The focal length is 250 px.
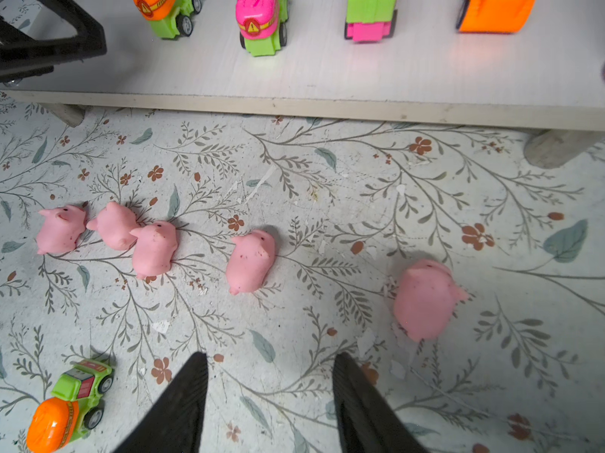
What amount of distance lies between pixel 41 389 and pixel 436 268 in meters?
0.324

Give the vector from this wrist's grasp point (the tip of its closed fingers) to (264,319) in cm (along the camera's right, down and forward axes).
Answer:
(-1.7, 1.8, 9.8)

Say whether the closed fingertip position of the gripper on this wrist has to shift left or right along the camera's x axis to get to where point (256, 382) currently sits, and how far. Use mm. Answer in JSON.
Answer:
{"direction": "left", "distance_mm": 21}

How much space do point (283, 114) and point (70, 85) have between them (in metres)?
0.197

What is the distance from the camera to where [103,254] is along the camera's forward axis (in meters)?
0.222

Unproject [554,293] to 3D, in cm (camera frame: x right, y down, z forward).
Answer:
(15.4, 3.9, 18.0)

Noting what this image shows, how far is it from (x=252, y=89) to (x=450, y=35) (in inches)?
4.89

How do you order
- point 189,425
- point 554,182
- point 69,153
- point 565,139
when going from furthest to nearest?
1. point 69,153
2. point 554,182
3. point 565,139
4. point 189,425

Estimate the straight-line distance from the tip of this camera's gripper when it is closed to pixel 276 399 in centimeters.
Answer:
10.5

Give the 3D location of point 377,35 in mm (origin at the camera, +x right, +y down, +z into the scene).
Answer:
(44, -109, 158)

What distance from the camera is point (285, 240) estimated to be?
207 millimetres

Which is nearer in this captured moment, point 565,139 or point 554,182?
point 565,139

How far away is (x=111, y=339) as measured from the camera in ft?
0.655

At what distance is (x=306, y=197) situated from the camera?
21.5cm

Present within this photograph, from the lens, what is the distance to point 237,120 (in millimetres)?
245

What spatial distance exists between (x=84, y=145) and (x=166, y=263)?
0.191 m

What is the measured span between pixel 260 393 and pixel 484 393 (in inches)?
5.47

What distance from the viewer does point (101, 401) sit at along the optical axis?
0.615 feet

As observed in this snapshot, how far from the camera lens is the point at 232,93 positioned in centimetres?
17.2

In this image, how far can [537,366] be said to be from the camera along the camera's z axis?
0.559 feet

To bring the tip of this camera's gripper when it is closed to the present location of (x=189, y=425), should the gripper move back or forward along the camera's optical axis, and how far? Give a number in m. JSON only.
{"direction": "back", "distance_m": 0.021}

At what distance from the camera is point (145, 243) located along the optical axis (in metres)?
0.193

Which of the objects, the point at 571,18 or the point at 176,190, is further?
the point at 176,190

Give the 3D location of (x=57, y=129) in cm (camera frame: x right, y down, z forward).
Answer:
(-30.2, -11.2, 27.5)

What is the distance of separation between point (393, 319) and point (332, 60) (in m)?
0.168

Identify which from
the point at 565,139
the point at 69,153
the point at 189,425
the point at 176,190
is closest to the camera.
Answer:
the point at 189,425

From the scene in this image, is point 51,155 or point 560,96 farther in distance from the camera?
point 51,155
